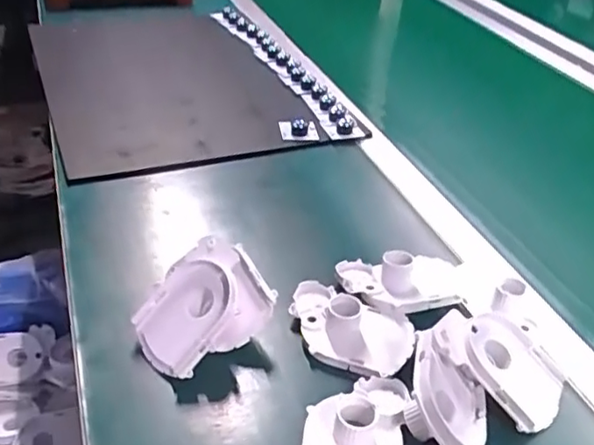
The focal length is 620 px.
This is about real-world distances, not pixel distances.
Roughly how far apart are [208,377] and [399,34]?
1.169 m

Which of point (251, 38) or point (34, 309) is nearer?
point (34, 309)

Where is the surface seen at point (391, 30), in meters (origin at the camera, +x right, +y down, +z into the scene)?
(0.219, -0.446, 1.432)

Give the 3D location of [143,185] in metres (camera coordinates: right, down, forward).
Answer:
(-0.160, -0.039, 0.644)

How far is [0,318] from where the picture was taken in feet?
2.503

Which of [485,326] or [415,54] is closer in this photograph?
[485,326]

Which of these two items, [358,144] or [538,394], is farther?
[358,144]

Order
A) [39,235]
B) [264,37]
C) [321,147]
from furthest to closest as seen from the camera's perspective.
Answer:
[39,235]
[264,37]
[321,147]

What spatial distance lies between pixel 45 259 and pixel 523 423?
565 mm

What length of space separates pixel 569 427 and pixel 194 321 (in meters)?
0.274

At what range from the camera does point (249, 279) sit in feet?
1.529

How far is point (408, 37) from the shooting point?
4.692ft

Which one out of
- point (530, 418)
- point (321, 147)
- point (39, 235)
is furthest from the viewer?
point (39, 235)

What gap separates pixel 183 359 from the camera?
44.0 centimetres

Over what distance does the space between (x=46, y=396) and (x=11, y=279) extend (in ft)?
0.509

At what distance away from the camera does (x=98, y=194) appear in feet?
2.065

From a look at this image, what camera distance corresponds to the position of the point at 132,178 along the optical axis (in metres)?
0.647

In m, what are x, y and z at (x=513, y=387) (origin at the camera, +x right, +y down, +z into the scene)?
(0.154, 0.117, 0.437)

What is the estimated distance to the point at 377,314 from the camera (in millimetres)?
492

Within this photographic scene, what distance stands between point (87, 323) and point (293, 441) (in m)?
0.206

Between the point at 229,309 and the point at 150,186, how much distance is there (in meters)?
0.255

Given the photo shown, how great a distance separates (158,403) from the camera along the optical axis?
438 mm

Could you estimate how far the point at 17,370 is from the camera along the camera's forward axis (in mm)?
772
